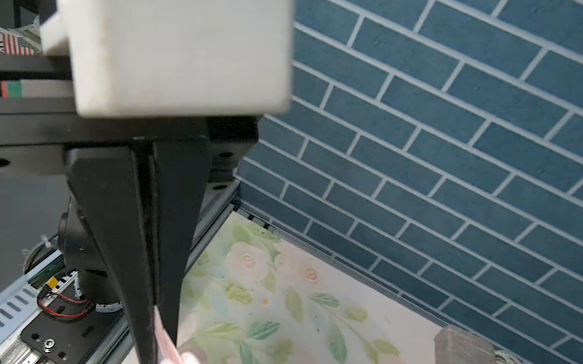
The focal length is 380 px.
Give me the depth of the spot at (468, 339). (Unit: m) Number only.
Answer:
0.573
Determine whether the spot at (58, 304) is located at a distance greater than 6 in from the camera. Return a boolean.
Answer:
true
